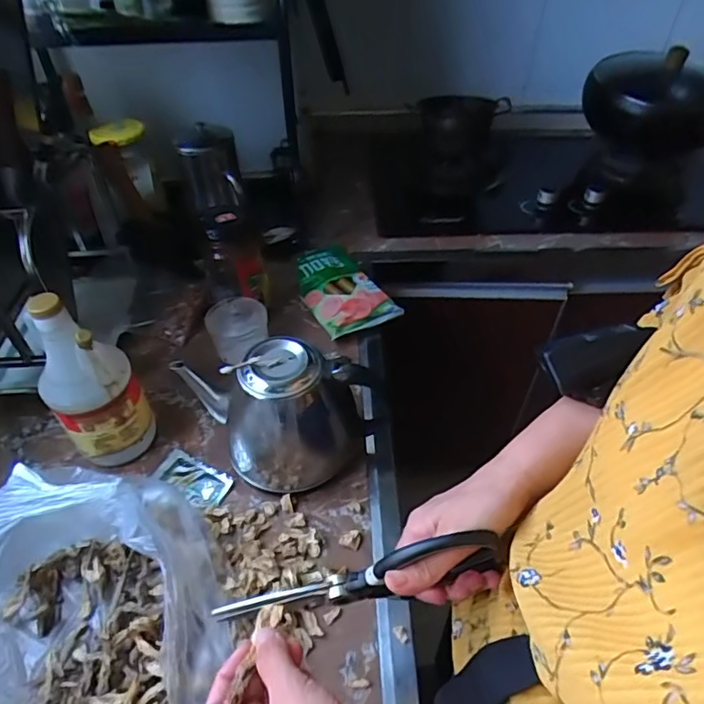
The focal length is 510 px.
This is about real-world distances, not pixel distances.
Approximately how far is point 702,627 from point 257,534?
420 mm

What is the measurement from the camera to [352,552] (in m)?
0.517

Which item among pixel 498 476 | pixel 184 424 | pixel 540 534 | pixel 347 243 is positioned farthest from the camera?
pixel 347 243

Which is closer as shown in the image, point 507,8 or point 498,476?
point 498,476

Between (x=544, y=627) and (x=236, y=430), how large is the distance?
1.293ft

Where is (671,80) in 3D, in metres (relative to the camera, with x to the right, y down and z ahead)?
(0.608, -0.517, 0.979)

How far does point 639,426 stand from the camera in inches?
9.74

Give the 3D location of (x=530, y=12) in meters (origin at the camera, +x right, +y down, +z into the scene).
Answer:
(0.380, -0.725, 1.098)

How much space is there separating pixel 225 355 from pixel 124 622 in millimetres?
338

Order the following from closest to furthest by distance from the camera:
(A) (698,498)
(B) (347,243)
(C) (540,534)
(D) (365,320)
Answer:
(A) (698,498) < (C) (540,534) < (D) (365,320) < (B) (347,243)

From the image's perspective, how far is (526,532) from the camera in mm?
325

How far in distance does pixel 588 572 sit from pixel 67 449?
571 millimetres

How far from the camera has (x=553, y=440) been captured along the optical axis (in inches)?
13.75

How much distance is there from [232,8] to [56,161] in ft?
0.971

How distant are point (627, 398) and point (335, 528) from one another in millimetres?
360

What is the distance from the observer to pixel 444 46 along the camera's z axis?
1.214m

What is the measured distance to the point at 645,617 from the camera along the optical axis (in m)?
0.219

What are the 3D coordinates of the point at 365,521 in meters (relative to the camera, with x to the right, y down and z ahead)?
(0.015, 0.180, 0.546)

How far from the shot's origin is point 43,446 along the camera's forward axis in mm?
618

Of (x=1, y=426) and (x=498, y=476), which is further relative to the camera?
(x=1, y=426)

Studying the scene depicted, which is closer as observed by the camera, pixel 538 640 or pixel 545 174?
pixel 538 640

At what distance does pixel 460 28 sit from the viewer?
1.171 meters

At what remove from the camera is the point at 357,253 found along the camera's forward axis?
88.1 centimetres
